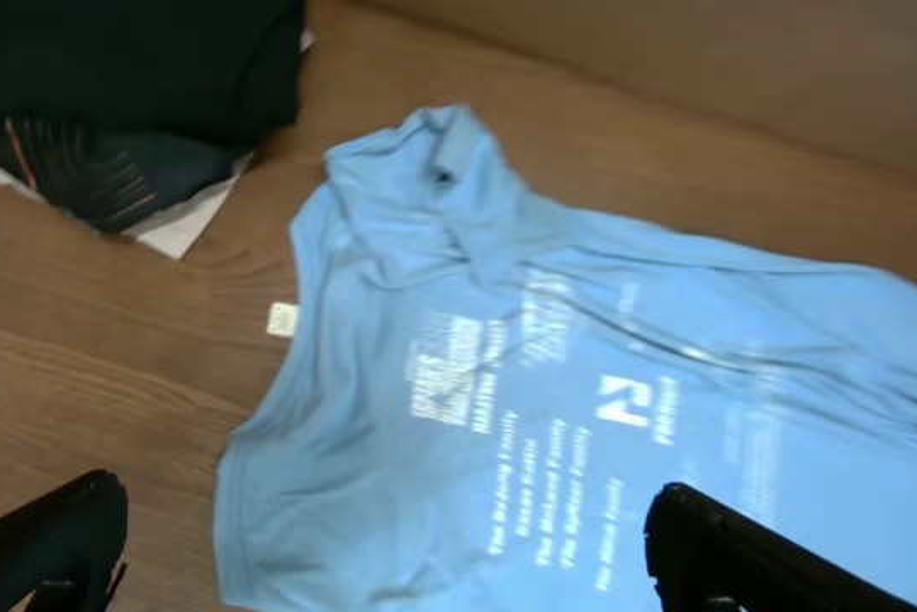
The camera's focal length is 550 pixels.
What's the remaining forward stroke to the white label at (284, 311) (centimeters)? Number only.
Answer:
33.9
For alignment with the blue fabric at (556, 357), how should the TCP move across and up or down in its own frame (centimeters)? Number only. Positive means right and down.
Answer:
[14.0, 17.1]
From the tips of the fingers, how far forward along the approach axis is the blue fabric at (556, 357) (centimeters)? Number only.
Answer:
33.0
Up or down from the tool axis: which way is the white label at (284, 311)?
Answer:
down
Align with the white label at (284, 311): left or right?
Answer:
left
